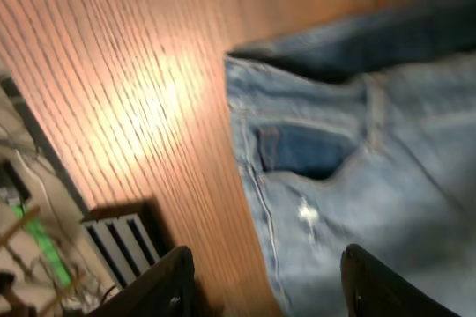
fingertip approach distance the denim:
140 mm
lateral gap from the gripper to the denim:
90 mm to the right
